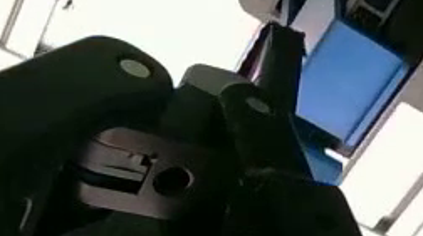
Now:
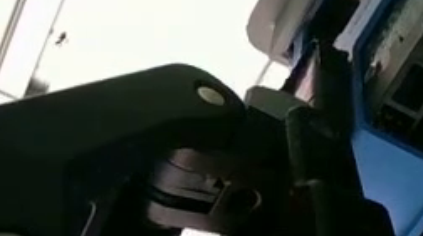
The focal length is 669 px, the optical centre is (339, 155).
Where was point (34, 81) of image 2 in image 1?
[42, 43]
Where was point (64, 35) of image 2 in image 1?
[71, 1]
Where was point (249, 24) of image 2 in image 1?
out of view
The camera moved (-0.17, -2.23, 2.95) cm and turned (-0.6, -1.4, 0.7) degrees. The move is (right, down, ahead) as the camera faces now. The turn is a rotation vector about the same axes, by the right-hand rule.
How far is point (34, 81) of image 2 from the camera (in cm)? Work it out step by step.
Match in image 1: (42, 43)
Lens distortion: small
With the camera's turn undone = (42, 43) rotated by (0.6, 1.4, -0.7) degrees = (59, 41)
Shift in y = 41 − 81 = -40 px
Pixels from centre = 41 − 155 = -114 px
Depth = (focal length × move down − pixels from centre × move ahead) / shift = (669 × (-2.23) − (-114) × 2.95) / (-40) = (-1491.87 − (-336.3)) / (-40) = -1155.57 / (-40) = 28.9 cm
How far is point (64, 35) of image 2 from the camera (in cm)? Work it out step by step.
Match in image 1: (71, 1)
Lens distortion: small
With the camera's turn undone = (71, 1) rotated by (0.6, 1.4, -0.7) degrees = (87, -2)
Shift in y = -2 − 35 = -37 px
Pixels from centre = -2 − 155 = -157 px
Depth = (focal length × move down − pixels from centre × move ahead) / shift = (669 × (-2.23) − (-157) × 2.95) / (-37) = (-1491.87 − (-463.15)) / (-37) = -1028.72 / (-37) = 27.8 cm
